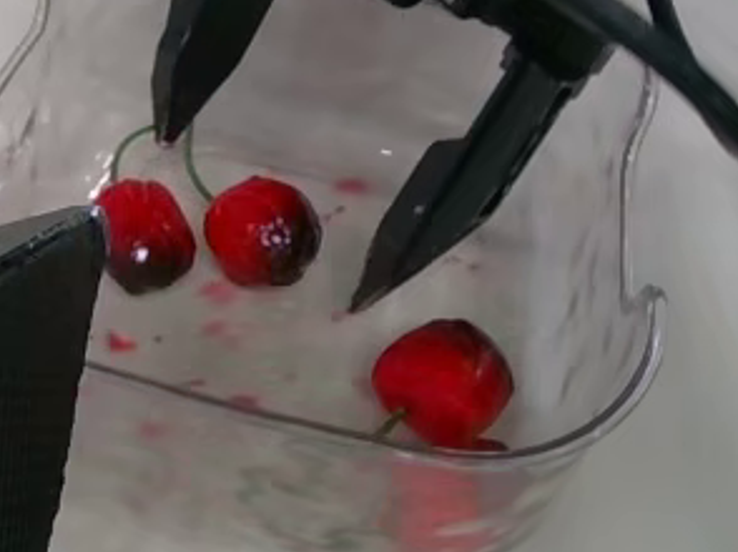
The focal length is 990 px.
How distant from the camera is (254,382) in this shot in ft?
0.831

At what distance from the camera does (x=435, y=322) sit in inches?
10.20

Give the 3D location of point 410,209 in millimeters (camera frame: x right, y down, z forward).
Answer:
(10, -16, 237)

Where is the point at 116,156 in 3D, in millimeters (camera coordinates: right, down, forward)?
(-73, -35, 285)

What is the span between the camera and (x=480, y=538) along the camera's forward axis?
0.237m

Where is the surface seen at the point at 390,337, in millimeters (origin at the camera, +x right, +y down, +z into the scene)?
(6, 16, 269)

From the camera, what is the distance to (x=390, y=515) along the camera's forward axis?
0.230 meters

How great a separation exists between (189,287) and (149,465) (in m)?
0.052

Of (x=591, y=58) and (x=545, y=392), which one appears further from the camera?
(x=545, y=392)

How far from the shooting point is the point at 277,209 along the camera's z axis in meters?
0.265

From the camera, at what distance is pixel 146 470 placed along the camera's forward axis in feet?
0.765

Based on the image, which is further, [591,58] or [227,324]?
[227,324]

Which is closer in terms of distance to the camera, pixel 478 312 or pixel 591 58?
pixel 591 58

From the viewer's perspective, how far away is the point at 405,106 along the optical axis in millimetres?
318

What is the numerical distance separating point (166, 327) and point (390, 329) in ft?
0.194

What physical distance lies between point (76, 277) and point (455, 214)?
150mm

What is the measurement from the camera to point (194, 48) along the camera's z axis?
246mm

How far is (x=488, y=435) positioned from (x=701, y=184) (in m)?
0.128

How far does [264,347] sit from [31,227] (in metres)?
0.170

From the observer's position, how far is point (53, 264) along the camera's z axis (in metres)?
0.086

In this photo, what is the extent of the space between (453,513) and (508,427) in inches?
1.46
